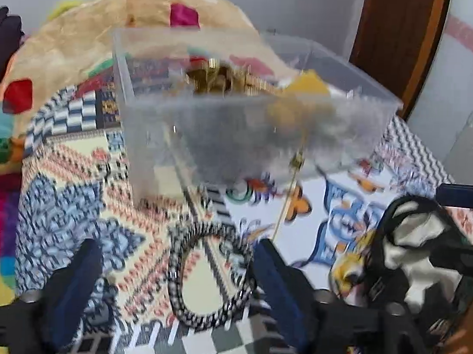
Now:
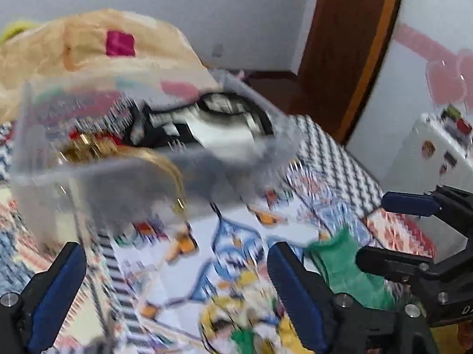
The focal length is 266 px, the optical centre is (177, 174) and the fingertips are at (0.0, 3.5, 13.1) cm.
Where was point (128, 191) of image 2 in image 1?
[246, 138]
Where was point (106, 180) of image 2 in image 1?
[229, 119]
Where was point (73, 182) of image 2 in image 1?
[191, 119]
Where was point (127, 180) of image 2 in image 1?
[250, 122]
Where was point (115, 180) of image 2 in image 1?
[238, 120]
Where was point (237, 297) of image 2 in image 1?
[363, 257]
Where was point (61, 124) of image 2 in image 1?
[146, 81]
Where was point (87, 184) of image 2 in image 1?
[207, 122]
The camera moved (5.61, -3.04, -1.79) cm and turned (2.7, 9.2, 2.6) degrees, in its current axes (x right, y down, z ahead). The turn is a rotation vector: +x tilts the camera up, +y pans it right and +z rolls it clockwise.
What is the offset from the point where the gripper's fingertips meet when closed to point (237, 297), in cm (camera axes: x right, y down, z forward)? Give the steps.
Same point in image 1: (363, 257)
Lens distortion: too large to triangulate
Depth by eye ≈ 18.2 cm
Right of the camera ≈ 4.5 cm
Down from the camera ≈ 9.3 cm
Offset = (right, down, depth) - fingertips = (4.5, 9.3, 18.2) - (0.0, 3.5, 13.1) = (4.5, 5.8, 5.1) cm
Between the fingers? no
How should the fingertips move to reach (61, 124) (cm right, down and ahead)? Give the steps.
Same point in image 1: (146, 81)
Lens distortion: too large to triangulate
Depth by eye ≈ 31.1 cm
Right of the camera ≈ -14.7 cm
Down from the camera ≈ -6.4 cm
Offset = (right, down, depth) - fingertips = (-14.7, -6.4, 31.1) - (0.0, 3.5, 13.1) = (-14.7, -9.9, 18.0) cm
Between the fingers? no
